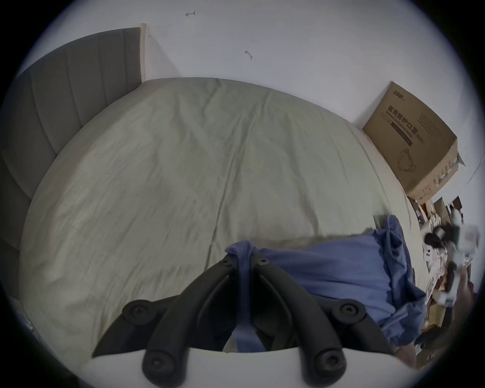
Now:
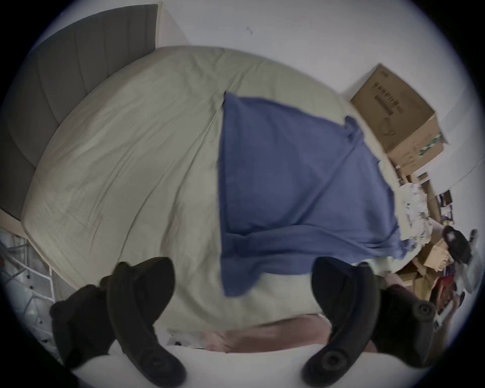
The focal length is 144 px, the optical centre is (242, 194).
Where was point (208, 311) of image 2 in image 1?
out of view
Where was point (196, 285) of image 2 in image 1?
out of view
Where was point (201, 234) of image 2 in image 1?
out of view
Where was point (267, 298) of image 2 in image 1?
out of view
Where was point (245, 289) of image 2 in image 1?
out of view
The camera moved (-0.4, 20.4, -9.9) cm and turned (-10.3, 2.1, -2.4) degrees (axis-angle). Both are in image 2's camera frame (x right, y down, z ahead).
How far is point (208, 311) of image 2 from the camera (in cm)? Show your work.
Same point in image 1: out of view, so can't triangulate
Depth ≈ 13.7 cm
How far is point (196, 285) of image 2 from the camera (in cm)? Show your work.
Same point in image 1: out of view, so can't triangulate
Depth ≈ 14.7 cm
